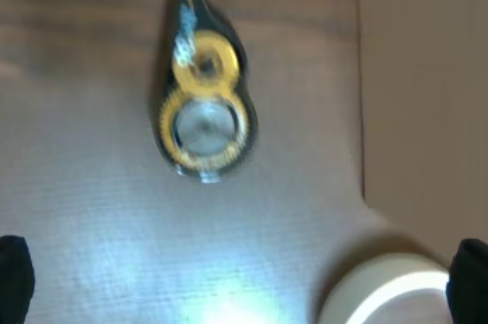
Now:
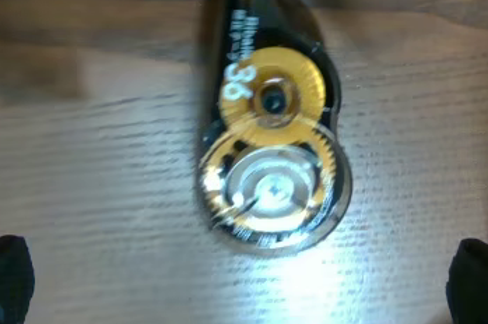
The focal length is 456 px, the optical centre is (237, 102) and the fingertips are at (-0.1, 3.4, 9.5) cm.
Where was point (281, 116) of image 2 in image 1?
[212, 80]
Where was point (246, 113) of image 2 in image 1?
[190, 76]
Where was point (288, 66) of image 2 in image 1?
[216, 46]
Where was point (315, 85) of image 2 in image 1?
[232, 61]
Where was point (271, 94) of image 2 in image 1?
[206, 65]
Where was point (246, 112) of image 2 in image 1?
[190, 75]
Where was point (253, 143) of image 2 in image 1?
[194, 97]
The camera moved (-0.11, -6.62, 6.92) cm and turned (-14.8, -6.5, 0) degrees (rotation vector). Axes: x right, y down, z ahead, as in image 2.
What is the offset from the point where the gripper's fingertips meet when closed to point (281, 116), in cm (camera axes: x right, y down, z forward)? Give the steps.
Match in image 1: (212, 80)
Lens distortion: small
Without the rotation = (212, 80) rotated by (14.8, 6.5, 0) degrees = (264, -42)
Disparity in y = -42 − 116 = -158 px
Pixels from centre = -42 − 102 = -144 px
Depth = (focal length × move down − pixels from centre × move ahead) ÷ disparity = (456 × (-6.62) − (-144) × 6.92) ÷ (-158) = (-3018.72 − (-996.48)) ÷ (-158) = -2022.24 ÷ (-158) = 12.8 cm
Right of the camera = (x − centre x) × depth ÷ focal length = (281 − 237) × 12.8 ÷ 456 = 1.2 cm
Down from the camera = (y − centre y) × depth ÷ focal length = (116 − 102) × 12.8 ÷ 456 = 0.4 cm
From the fingertips = (right, down, depth) − fingertips = (1.2, 0.4, 12.8) − (-0.1, 3.4, 9.5) = (1.3, -3.0, 3.3) cm
Would the fingertips close on that exact spot? no
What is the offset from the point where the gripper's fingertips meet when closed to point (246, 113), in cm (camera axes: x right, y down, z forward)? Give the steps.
Match in image 1: (190, 76)
Lens distortion: small
Without the rotation = (190, 76) rotated by (14.8, 6.5, 0) degrees = (241, -46)
Disparity in y = -46 − 113 = -159 px
Pixels from centre = -46 − 102 = -148 px
Depth = (focal length × move down − pixels from centre × move ahead) ÷ disparity = (456 × (-6.62) − (-148) × 6.92) ÷ (-159) = (-3018.72 − (-1024.16)) ÷ (-159) = -1994.56 ÷ (-159) = 12.5 cm
Right of the camera = (x − centre x) × depth ÷ focal length = (246 − 237) × 12.5 ÷ 456 = 0.2 cm
Down from the camera = (y − centre y) × depth ÷ focal length = (113 − 102) × 12.5 ÷ 456 = 0.3 cm
From the fingertips = (right, down, depth) − fingertips = (0.2, 0.3, 12.5) − (-0.1, 3.4, 9.5) = (0.3, -3.1, 3.0) cm
Would the fingertips close on that exact spot? no
